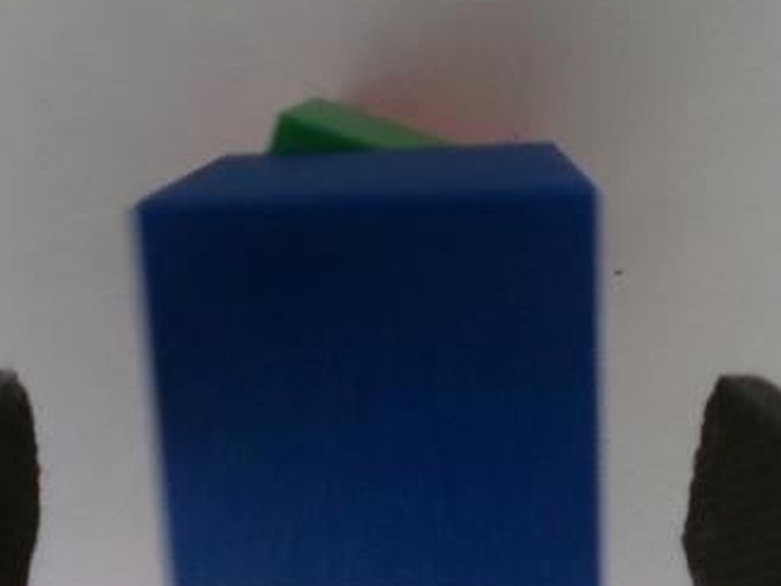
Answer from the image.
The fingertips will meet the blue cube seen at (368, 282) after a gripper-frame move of 0.2 cm right, 0.8 cm up and 2.6 cm forward.
